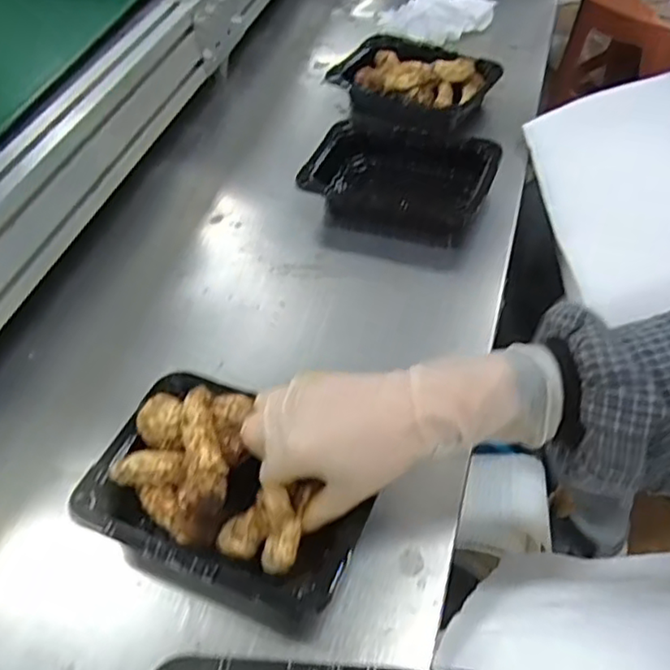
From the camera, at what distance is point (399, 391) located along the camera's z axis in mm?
359

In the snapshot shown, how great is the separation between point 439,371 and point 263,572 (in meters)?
0.167

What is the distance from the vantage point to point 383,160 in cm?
69.9

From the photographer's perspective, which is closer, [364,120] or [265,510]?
[265,510]

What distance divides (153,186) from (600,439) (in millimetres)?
617

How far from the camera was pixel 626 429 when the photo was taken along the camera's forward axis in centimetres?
32.2

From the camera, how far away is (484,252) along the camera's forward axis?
602 millimetres

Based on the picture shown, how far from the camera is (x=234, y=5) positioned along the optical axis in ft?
2.754

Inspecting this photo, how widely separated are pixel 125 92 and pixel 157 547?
48.3 cm

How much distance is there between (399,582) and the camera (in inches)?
16.00

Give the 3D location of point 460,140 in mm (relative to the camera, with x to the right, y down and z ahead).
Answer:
(136, -210, 676)

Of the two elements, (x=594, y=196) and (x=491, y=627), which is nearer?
(x=491, y=627)

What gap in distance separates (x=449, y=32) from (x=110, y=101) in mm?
495

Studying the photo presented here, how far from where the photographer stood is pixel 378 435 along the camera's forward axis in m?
0.353

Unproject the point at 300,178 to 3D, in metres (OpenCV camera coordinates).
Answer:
(-0.035, -0.167, 0.682)

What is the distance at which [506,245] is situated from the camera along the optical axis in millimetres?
601

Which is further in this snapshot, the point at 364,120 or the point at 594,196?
the point at 364,120

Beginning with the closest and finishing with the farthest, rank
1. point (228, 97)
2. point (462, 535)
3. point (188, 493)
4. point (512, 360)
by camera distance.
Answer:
point (512, 360), point (188, 493), point (462, 535), point (228, 97)

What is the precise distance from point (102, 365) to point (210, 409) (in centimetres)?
42.0

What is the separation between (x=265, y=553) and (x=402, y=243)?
336mm

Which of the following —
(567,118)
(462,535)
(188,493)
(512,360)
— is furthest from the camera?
(567,118)

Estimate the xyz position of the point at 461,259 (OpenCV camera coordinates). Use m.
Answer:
(0.122, -0.072, 0.601)

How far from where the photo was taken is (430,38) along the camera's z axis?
0.907 meters
